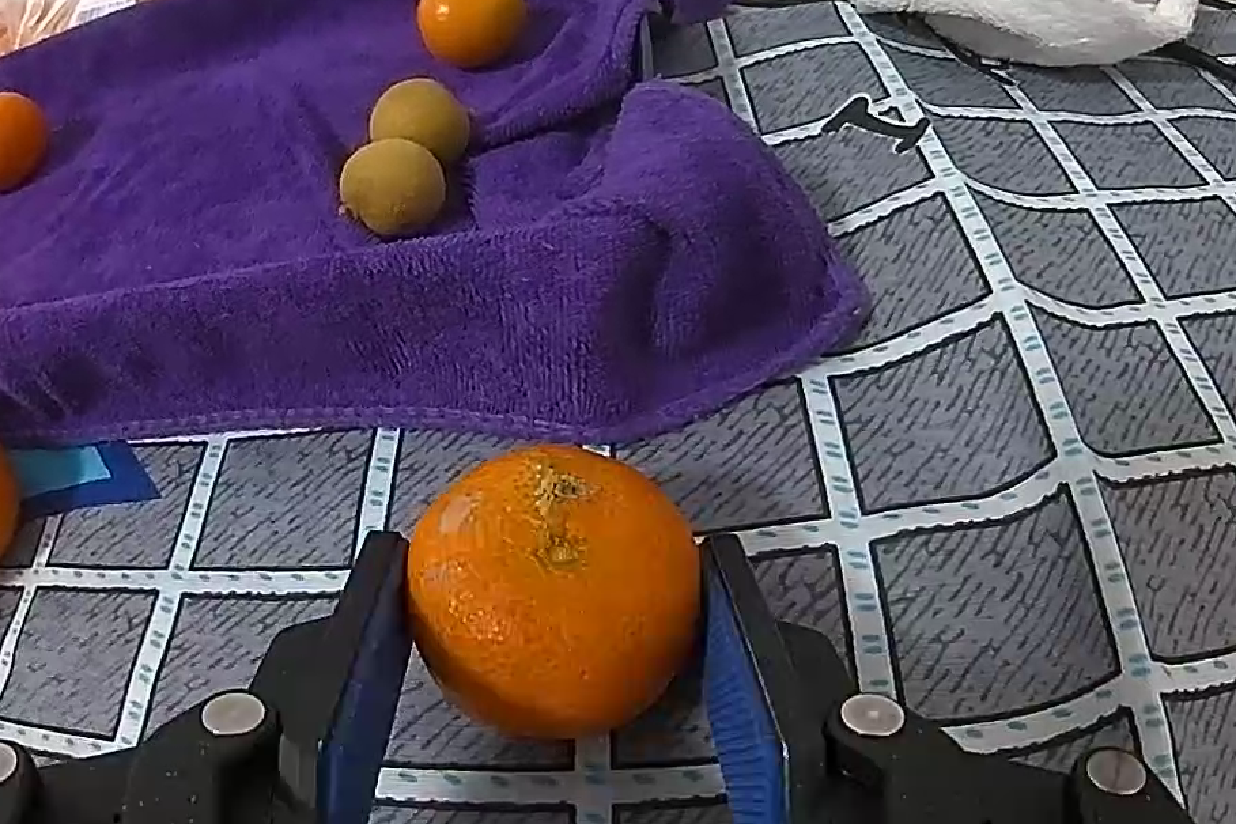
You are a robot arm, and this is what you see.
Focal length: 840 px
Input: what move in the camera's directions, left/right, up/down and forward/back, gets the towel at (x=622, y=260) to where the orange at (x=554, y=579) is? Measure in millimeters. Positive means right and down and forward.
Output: -12, 43, -42
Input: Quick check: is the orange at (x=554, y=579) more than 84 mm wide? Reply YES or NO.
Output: NO.
